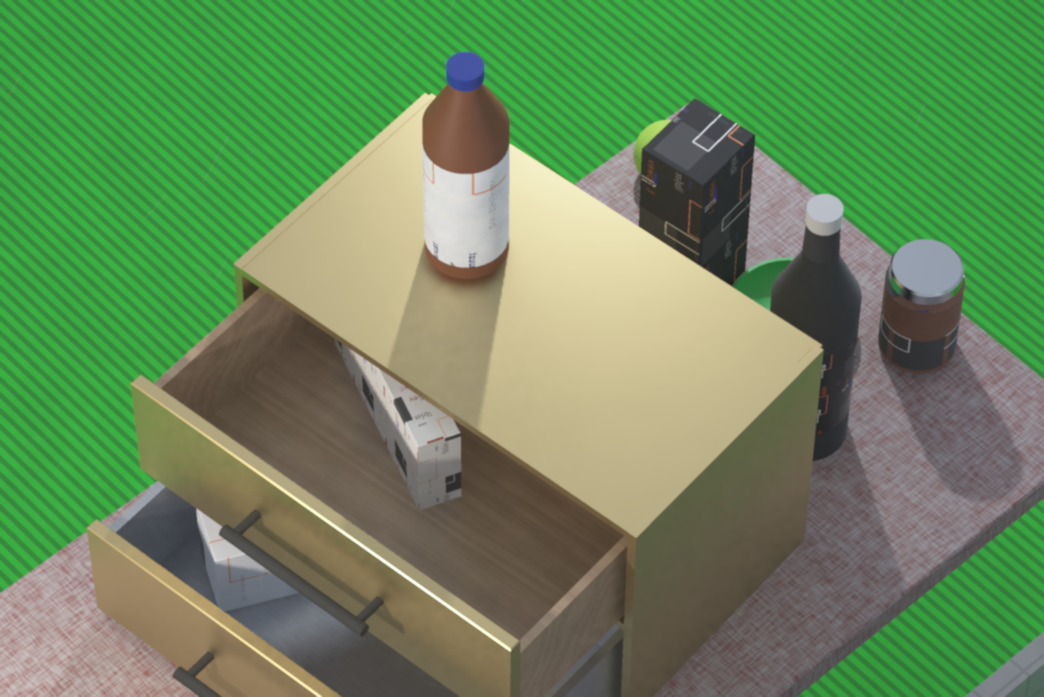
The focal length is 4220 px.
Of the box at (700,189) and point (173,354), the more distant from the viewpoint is point (173,354).
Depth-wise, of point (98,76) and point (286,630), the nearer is point (286,630).
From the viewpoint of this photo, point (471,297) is 3.42m away.
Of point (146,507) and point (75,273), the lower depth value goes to point (146,507).
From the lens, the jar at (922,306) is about 3.64m away.
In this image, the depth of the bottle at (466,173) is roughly 3.33m.
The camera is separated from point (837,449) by 3.66m.
